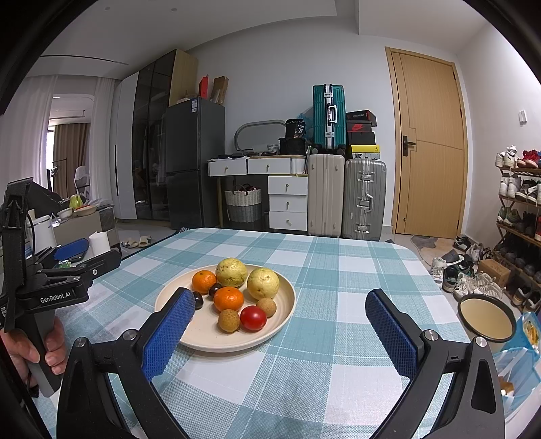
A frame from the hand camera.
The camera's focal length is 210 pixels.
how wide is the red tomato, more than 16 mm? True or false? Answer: true
